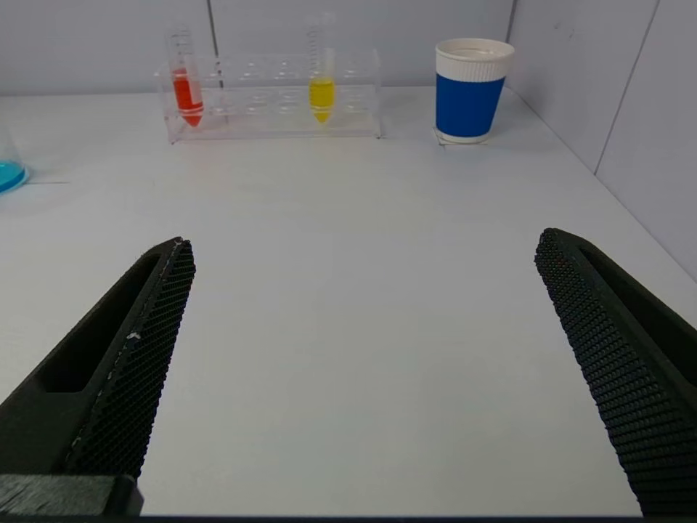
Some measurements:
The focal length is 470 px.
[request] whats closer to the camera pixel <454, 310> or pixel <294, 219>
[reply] Pixel <454, 310>
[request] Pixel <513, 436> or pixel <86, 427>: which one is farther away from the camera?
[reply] Pixel <513, 436>
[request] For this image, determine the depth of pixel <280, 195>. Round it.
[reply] 42 cm
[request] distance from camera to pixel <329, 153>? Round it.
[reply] 49 cm
